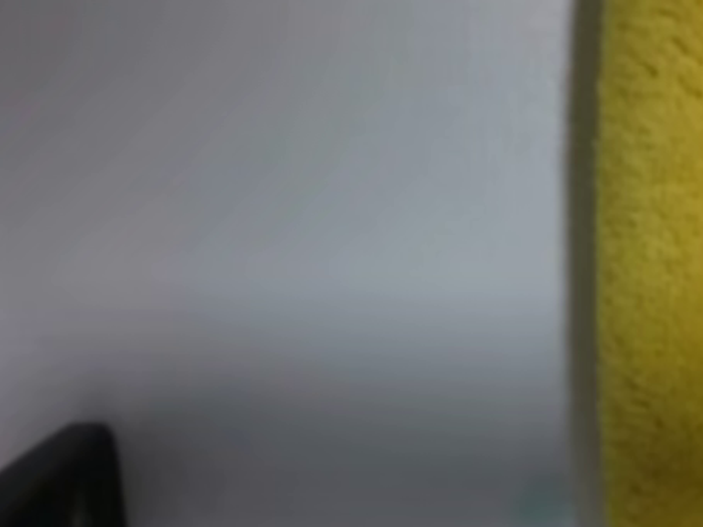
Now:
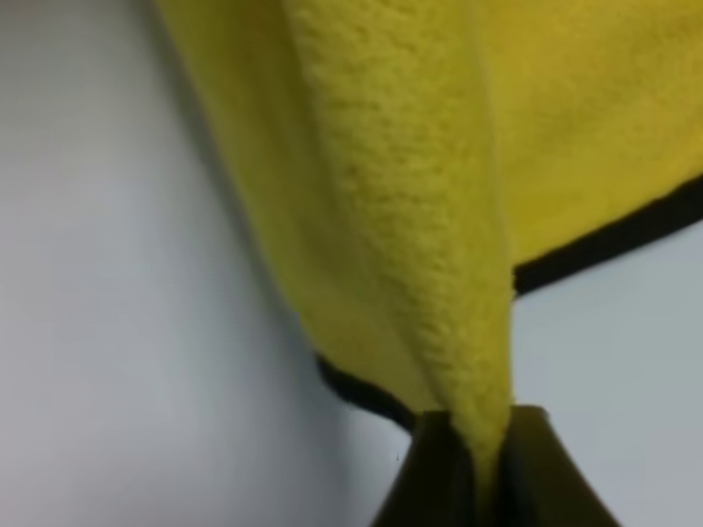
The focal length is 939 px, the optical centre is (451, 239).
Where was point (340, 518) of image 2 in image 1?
out of view
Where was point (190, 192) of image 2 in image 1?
[384, 459]
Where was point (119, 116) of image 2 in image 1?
[313, 299]
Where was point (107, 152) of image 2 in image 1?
[268, 352]
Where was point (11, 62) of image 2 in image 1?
[158, 150]
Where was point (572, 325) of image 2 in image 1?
out of view
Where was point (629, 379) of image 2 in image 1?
out of view
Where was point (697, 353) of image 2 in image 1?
out of view
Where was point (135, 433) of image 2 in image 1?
out of view
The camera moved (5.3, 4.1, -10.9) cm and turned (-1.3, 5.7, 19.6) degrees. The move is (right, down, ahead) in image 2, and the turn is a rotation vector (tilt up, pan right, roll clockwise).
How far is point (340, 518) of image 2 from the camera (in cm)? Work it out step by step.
Same point in image 1: out of view, so can't triangulate
Depth: about 26.5 cm
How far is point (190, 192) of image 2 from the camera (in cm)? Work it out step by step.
Same point in image 1: (384, 459)
Lens distortion: small
With the camera's turn undone = (384, 459) rotated by (1.3, -5.7, -19.6) degrees = (366, 464)
Shift in y = 464 - 192 = 272 px
Pixels from centre = 464 - 239 = 225 px
Depth = (focal length * move down - pixels from centre * move ahead) / shift = (939 * 4.1 - 225 * (-10.9)) / 272 = (3849.9 - (-2452.5)) / 272 = 6302.4 / 272 = 23.2 cm
